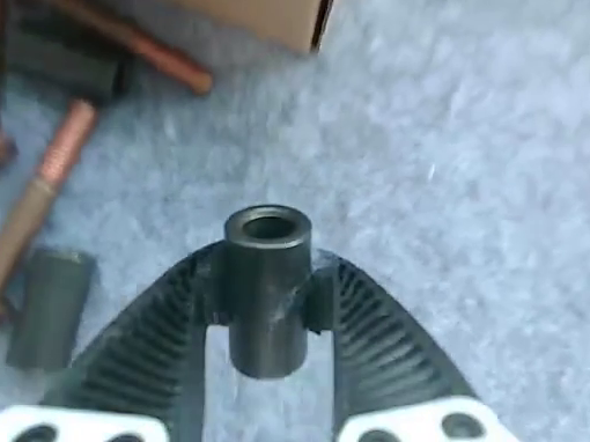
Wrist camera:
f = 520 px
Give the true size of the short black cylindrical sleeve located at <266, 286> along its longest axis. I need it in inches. 1.5 inches.
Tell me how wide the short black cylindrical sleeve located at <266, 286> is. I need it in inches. 0.6 inches.
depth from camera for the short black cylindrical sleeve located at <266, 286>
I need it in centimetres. 10.3 centimetres.
